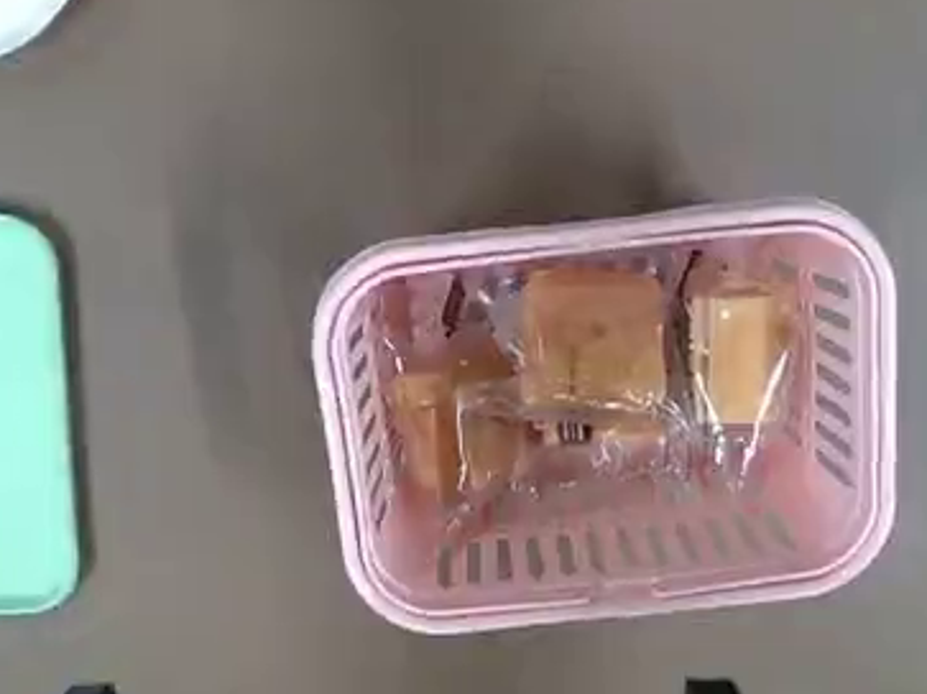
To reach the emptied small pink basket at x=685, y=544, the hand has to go right.
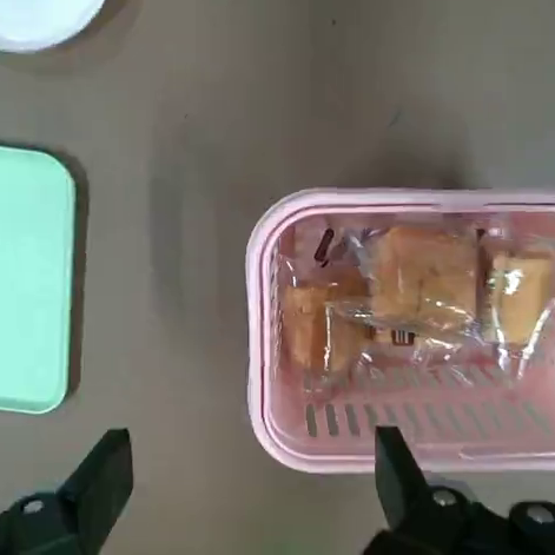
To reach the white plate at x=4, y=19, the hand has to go left.
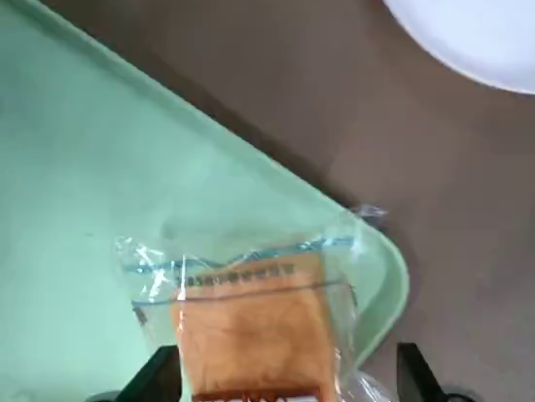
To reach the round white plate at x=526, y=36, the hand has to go right.
